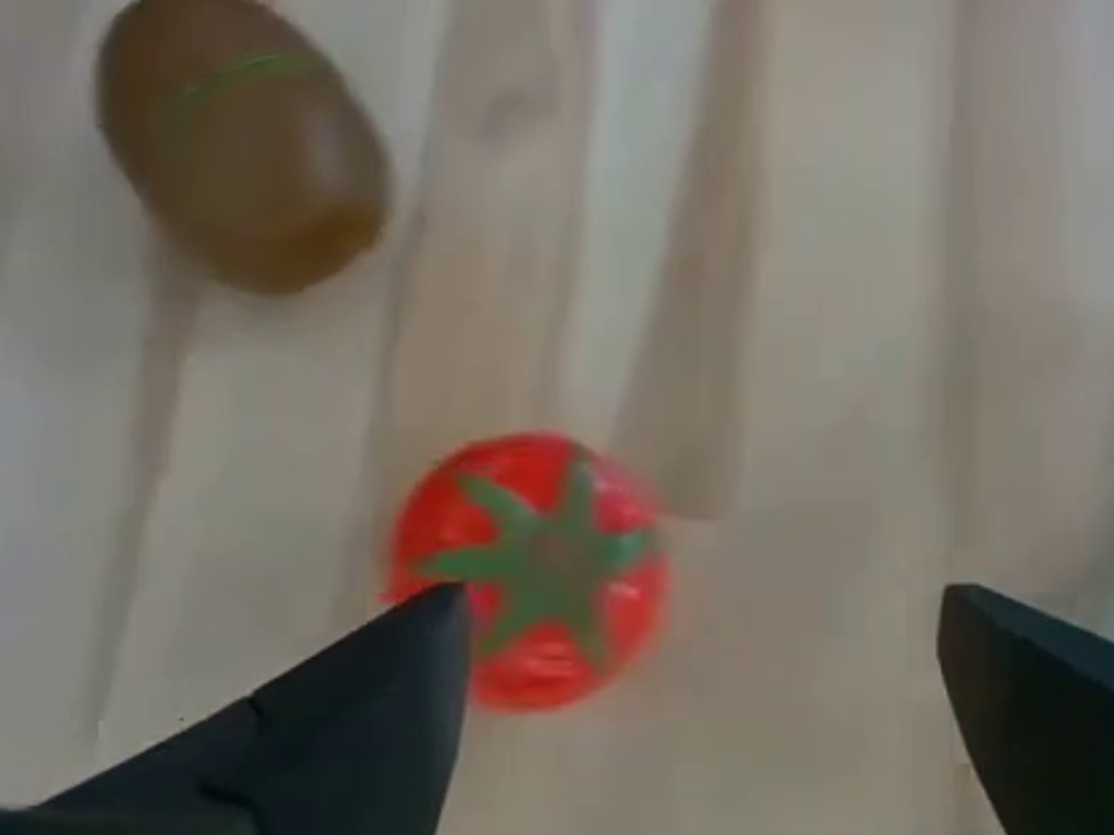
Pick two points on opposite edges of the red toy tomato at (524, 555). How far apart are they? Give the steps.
True size ≈ 5.4 cm
Edge pixels: (444, 459), (620, 668)
Apparent size = sqrt((620 - 444)^2 + (668 - 459)^2) = 273 px
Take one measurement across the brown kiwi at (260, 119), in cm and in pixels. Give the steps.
True size ≈ 5.2 cm
Edge pixels: (141, 202), (336, 67)
Apparent size = sqrt((336 - 141)^2 + (202 - 67)^2) = 237 px
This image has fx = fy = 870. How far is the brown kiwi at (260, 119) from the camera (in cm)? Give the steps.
Distance from the camera = focal length * true size / apparent size = 870 * 5.2 / 237 = 19.1 cm
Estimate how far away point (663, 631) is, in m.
0.200
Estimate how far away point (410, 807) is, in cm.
8.4
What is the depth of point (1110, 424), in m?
0.221
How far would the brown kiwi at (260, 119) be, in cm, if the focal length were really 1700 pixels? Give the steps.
Distance from the camera = focal length * true size / apparent size = 1700 * 5.2 / 237 = 37.3 cm
